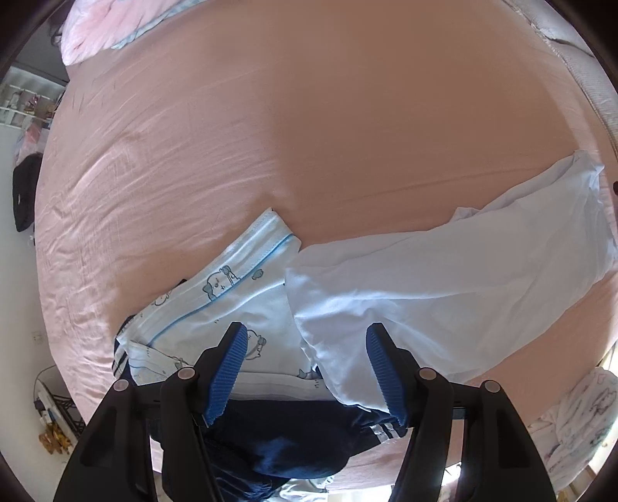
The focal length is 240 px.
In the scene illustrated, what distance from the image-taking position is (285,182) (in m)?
0.208

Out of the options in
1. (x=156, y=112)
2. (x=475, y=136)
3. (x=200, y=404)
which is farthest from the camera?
(x=156, y=112)

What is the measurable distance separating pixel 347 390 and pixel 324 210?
148mm

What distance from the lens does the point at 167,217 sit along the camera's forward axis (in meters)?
0.232

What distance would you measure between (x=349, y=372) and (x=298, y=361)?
0.059 meters

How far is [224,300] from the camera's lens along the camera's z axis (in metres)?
0.210

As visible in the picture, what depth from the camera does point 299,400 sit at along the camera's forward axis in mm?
197

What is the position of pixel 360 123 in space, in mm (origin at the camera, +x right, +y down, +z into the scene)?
(52, -134, 194)

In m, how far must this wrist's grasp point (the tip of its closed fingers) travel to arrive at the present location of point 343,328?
0.050

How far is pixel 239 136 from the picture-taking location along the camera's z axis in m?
0.215

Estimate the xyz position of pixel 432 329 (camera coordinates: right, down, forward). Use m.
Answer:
(0.102, 0.052, 0.167)

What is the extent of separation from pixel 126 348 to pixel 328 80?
1.244ft

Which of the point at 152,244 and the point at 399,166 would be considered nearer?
the point at 399,166

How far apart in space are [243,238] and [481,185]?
234mm

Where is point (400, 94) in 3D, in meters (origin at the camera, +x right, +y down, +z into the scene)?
(0.098, -0.175, 0.184)

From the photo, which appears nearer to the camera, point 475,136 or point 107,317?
point 475,136

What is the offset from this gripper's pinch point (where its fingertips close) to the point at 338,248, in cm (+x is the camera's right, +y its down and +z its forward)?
(2.7, -4.7, 5.8)

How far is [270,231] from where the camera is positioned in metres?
0.204

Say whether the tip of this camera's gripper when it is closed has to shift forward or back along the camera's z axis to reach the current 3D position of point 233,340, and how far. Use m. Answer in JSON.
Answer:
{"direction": "back", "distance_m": 0.030}

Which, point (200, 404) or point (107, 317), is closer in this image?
point (200, 404)

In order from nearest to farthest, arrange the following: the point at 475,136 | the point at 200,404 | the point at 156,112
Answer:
the point at 200,404, the point at 475,136, the point at 156,112

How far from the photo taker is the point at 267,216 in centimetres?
20.5

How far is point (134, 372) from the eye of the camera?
0.685 feet

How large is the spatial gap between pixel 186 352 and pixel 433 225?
26.1 centimetres

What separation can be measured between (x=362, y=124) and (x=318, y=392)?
0.836 ft

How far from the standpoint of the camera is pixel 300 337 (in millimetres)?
204

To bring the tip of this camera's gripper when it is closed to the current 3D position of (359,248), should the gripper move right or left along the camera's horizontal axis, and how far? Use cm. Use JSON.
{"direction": "right", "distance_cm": 4.3}
